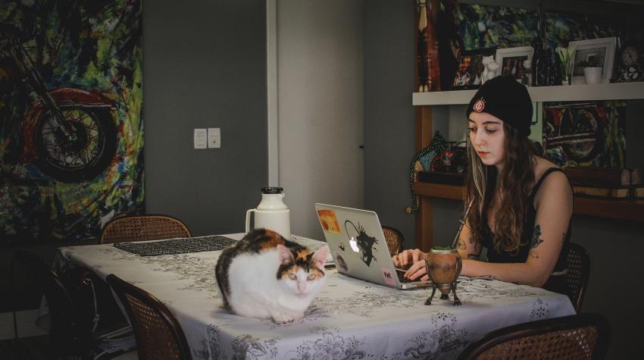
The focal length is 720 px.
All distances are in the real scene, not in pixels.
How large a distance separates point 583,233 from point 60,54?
9.78 feet

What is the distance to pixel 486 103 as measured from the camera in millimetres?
2256

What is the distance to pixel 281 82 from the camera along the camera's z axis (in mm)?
5121

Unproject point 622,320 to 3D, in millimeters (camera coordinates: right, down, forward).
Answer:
(1390, 652, 3340)

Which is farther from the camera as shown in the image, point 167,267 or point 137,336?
point 167,267

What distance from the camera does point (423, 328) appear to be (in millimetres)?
1726

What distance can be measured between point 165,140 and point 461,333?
310cm

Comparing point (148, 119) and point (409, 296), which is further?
point (148, 119)

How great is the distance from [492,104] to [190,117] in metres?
2.72

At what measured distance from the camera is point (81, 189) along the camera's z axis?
4.21m

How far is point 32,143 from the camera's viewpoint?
13.3ft

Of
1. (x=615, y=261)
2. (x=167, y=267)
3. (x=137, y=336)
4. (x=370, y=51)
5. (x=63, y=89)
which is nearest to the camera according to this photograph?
(x=137, y=336)

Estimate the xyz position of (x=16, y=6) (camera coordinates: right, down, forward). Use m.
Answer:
(-1.68, -0.95, 3.97)

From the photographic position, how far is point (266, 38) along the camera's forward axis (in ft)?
16.0

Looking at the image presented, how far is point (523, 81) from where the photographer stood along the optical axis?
12.6 feet

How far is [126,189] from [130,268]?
77.0 inches

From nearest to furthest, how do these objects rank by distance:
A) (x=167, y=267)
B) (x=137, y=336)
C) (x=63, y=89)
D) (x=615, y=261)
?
(x=137, y=336) → (x=167, y=267) → (x=615, y=261) → (x=63, y=89)

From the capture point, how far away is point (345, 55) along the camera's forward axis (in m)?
5.43

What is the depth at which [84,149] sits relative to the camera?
4195 mm

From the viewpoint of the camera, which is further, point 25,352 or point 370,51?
point 370,51

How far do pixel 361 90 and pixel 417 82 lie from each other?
1.09m

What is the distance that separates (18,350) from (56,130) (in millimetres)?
1238

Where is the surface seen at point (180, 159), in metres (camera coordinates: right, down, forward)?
(-0.90, -0.13, 4.58)
